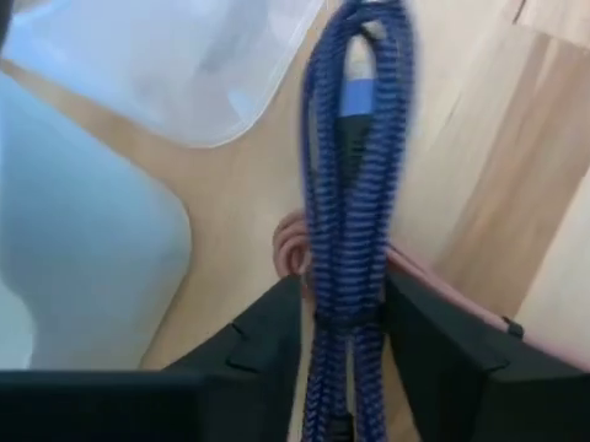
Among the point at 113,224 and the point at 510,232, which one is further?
the point at 510,232

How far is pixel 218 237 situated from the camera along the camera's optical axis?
0.435 ft

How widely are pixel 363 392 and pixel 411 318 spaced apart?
0.084 feet

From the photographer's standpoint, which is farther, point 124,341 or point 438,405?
point 124,341

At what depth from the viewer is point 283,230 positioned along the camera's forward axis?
12.6 cm

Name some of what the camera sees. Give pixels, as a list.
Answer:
- pink cable [296,247]

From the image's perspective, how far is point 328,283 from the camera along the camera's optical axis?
0.099 m

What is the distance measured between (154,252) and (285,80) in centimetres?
7.1

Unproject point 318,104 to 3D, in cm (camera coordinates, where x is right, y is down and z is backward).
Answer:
(0.6, -3.0, -10.2)

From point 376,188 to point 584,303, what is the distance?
0.072 metres

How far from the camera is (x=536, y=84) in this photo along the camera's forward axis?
0.394 feet

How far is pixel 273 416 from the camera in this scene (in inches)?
2.72

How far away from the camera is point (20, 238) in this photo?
0.066 m

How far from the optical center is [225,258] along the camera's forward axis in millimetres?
131

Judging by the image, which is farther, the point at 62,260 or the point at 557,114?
the point at 557,114

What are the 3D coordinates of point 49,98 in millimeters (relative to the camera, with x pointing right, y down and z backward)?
(-91, -46, -151)

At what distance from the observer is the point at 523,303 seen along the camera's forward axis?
4.42 inches

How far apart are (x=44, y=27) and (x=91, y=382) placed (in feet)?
0.559
